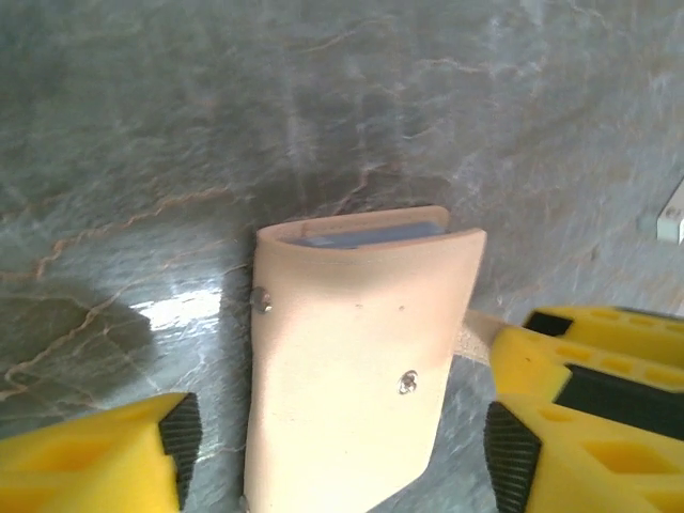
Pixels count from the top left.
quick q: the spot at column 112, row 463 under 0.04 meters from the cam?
no

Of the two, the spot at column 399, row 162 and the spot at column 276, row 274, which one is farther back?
Comparing how far the spot at column 399, row 162 and the spot at column 276, row 274 are from the camera, the farther is the spot at column 399, row 162.

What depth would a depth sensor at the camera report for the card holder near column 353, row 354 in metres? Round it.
In this image, the depth of the card holder near column 353, row 354 is roughly 0.12 meters.

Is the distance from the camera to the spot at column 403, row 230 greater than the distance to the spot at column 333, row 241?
yes

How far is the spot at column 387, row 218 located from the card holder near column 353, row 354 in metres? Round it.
Between the spot at column 387, row 218 and the card holder near column 353, row 354, the distance is 0.04 meters.

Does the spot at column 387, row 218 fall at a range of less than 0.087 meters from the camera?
no

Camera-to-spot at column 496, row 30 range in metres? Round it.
The range from the camera to the spot at column 496, row 30 is 0.13 meters.

